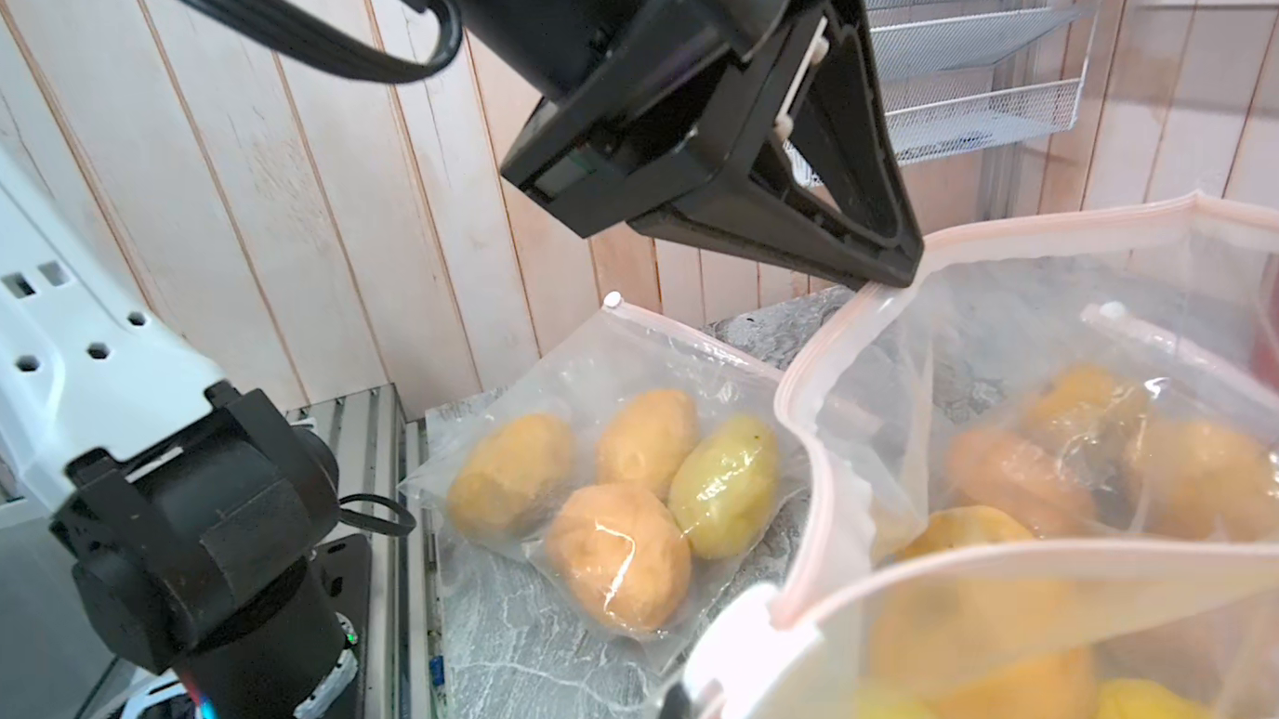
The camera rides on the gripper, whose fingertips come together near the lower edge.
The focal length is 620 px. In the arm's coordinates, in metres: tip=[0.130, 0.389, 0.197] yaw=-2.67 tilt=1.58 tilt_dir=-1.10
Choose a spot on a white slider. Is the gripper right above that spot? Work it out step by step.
White slider: at (750, 658)
Where the gripper would land: (717, 717)
Offset right in the image ≈ 0.006 m
Offset up in the image ≈ -0.005 m (measured parallel to the ground, though from here the point appears above the landing spot)
Image right, in the arm's axes = (cos(yaw), sin(yaw)) = (cos(-2.67), sin(-2.67)) = (-0.891, -0.454)
Image up, in the arm's axes = (-sin(yaw), cos(yaw)) = (0.454, -0.891)
Move = offset right * image right + offset up * image up = 0.006 * (-0.891, -0.454) + (-0.005) * (0.454, -0.891) = (-0.008, 0.002) m
New position = tip + move = (0.130, 0.389) + (-0.008, 0.002) = (0.122, 0.391) m
Length of the move = sqrt((-0.008)^2 + 0.002^2) = 0.008 m
Lined up (within 0.02 m)? 0.008 < 0.02, so yes
